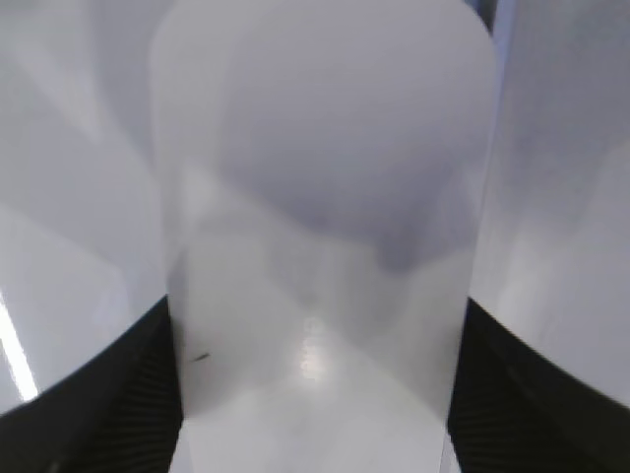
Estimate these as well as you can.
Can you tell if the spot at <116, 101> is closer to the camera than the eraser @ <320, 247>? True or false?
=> False
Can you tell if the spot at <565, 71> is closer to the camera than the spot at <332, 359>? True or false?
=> False
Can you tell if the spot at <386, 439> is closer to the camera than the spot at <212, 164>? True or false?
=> False
